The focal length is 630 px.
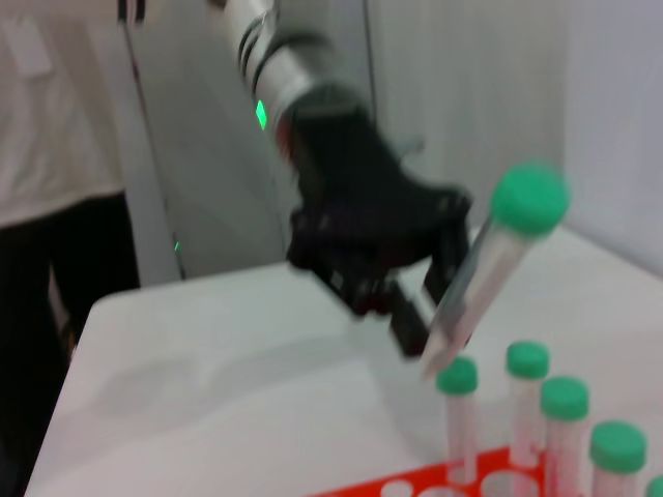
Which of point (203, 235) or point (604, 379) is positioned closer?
point (604, 379)

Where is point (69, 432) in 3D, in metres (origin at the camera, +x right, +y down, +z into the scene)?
(-0.220, 0.149, 0.519)

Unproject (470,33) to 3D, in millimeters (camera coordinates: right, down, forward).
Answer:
(240, -394, 1147)

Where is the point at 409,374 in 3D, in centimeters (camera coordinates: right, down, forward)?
(6.3, 11.0, 55.5)

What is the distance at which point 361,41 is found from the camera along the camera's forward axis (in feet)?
5.876

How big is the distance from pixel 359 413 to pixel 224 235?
5.311 ft

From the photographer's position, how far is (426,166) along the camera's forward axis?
1513 mm

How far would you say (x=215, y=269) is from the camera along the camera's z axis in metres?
2.110

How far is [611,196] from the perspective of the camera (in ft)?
2.502

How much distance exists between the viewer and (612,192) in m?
0.758

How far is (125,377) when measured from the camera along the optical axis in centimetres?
59.1

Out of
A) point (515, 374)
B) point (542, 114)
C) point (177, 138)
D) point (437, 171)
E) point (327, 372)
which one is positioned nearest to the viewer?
point (515, 374)

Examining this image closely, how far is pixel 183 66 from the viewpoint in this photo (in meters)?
1.822

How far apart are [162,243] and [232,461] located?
1.651m

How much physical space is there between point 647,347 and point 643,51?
30.5 cm

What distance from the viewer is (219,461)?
0.469 metres

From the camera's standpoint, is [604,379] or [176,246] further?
[176,246]

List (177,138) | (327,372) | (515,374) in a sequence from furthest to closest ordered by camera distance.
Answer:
(177,138) > (327,372) > (515,374)

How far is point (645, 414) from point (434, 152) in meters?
1.026

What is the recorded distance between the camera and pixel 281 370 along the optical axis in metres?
0.578

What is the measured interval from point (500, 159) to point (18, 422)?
1.073 m

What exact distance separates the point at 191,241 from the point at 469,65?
3.908 feet
